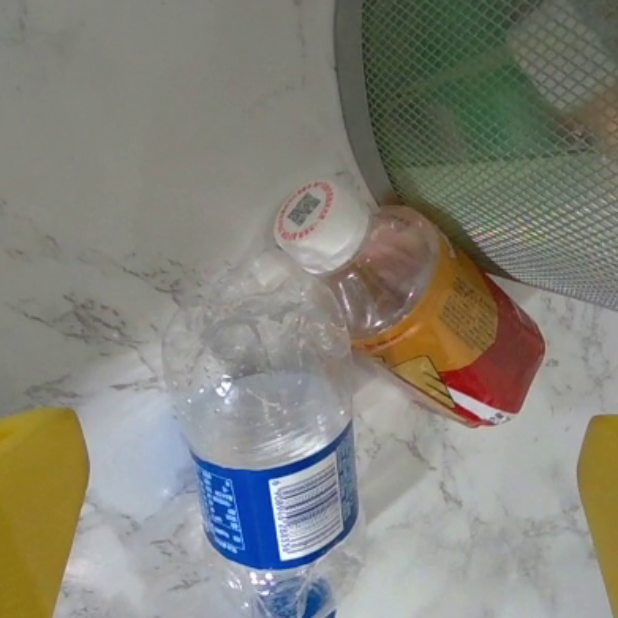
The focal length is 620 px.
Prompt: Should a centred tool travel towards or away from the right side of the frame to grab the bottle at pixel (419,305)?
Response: towards

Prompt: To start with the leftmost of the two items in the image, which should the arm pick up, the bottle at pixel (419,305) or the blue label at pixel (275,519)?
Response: the blue label

